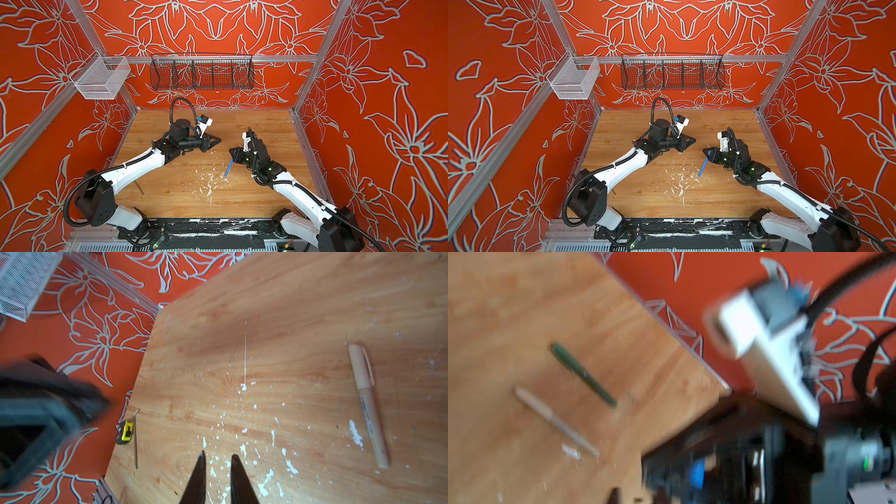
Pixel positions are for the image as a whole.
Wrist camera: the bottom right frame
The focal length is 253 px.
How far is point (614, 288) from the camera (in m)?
0.601
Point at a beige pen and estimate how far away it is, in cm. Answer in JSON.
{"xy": [556, 422], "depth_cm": 34.4}
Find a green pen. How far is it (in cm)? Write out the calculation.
Position in the image: (584, 374)
Edge pixels: (550, 344), (614, 407)
Apparent span = √((614 − 550)² + (407 − 344)²) = 90 px
True span ≈ 14.0 cm
Depth = focal length × true span ÷ apparent span = 253 × 14.0 ÷ 90 = 39.4 cm
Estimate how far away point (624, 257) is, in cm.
68.4
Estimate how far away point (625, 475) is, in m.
0.357
